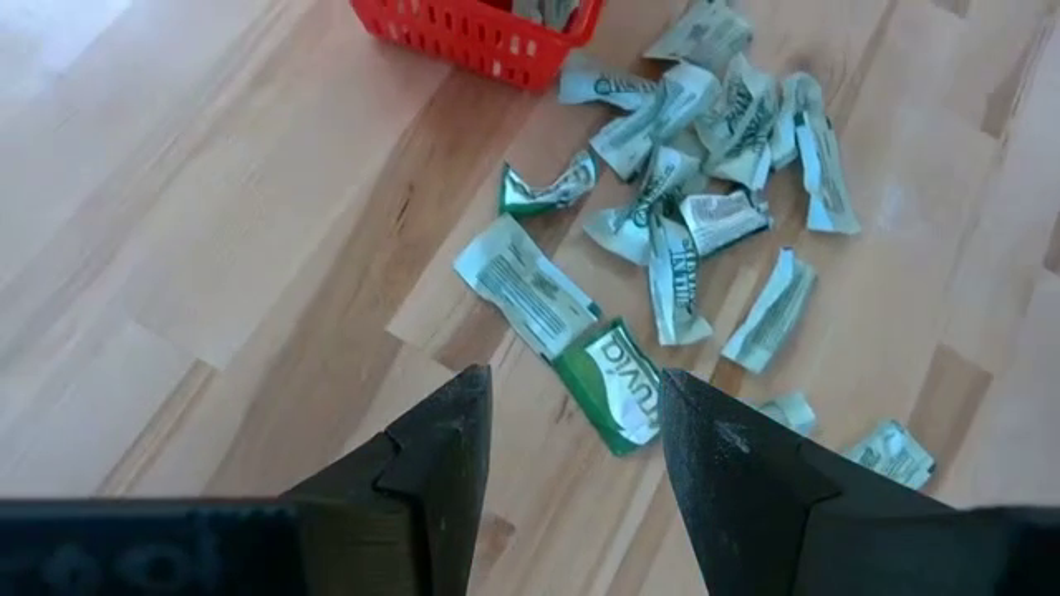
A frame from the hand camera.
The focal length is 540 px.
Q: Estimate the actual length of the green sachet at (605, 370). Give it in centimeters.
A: Looks like 5.1 centimeters.
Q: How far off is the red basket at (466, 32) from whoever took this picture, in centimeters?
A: 22.3 centimeters from the camera.
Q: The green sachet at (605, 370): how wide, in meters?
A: Looks like 0.035 meters.
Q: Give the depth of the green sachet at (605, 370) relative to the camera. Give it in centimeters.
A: 22.8 centimeters or so.
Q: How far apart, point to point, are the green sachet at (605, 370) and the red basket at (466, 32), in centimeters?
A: My estimate is 15.3 centimeters.
